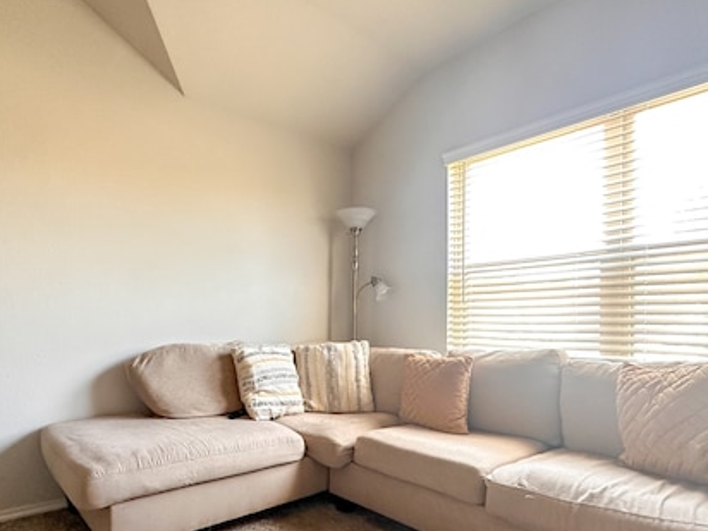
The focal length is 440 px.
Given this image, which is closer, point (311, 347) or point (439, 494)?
point (439, 494)

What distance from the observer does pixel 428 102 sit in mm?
3400

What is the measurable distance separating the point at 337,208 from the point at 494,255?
4.38 ft

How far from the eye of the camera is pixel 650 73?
2475 mm

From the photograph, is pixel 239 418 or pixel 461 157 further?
pixel 461 157

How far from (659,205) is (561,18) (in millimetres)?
1180

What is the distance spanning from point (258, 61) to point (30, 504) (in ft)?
9.46

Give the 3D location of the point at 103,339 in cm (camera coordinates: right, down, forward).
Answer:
(-145, 43, 235)

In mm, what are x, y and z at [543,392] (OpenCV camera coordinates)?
(901, 637, 2235)

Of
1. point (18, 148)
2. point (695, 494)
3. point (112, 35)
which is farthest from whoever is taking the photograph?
point (112, 35)

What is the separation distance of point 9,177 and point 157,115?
0.95 metres

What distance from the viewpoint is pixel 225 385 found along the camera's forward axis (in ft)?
8.36

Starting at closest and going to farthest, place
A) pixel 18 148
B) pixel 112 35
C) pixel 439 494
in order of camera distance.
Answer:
pixel 439 494 → pixel 18 148 → pixel 112 35

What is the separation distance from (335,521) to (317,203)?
235 centimetres

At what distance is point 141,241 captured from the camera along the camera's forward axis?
258 cm

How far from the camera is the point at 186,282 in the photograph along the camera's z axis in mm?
2758

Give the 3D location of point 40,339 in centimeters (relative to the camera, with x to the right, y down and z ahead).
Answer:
(-167, 39, 212)

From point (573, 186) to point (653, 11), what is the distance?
821 mm

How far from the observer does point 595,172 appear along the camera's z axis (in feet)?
8.68

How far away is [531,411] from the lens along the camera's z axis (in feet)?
7.31

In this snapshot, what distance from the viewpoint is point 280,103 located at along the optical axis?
3.27 metres

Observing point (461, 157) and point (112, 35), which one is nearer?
point (112, 35)

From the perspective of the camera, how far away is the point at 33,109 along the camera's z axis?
2253mm
